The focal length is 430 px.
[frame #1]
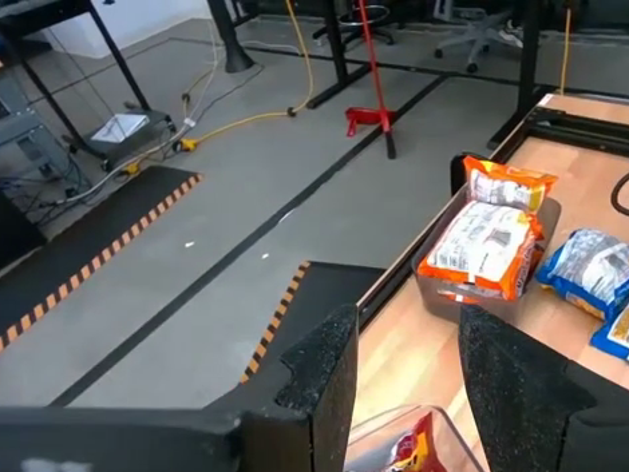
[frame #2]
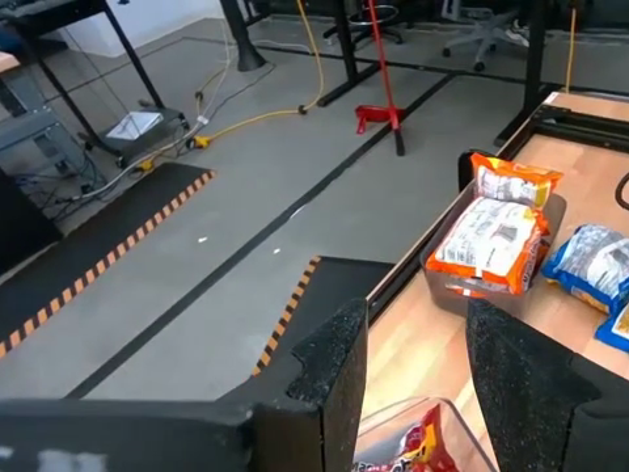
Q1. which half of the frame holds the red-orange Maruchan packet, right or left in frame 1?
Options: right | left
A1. right

